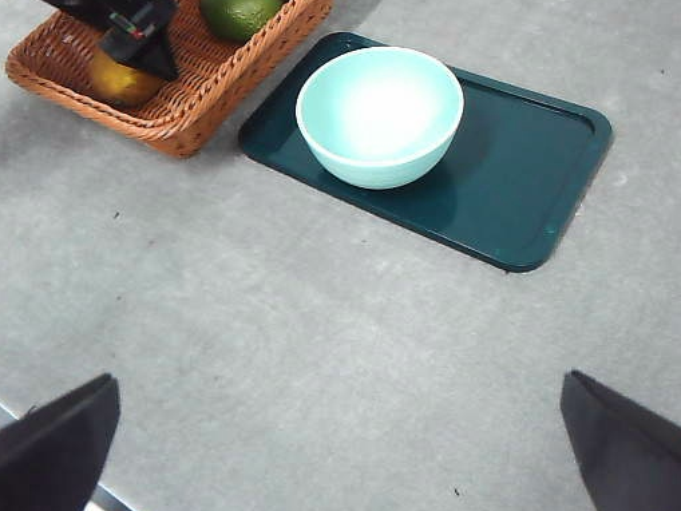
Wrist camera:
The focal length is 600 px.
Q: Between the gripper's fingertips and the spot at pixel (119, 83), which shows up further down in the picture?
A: The gripper's fingertips are further down in the picture.
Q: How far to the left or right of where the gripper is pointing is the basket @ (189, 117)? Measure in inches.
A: It's 4.3 inches left.
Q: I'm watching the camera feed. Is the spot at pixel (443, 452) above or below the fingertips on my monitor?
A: In the picture, the spot at pixel (443, 452) is below the fingertips.
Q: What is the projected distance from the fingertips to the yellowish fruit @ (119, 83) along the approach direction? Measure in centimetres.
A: Roughly 40.2 centimetres ahead of the tips.
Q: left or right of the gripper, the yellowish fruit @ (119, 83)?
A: Left!
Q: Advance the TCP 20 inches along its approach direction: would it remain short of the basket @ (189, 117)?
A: no
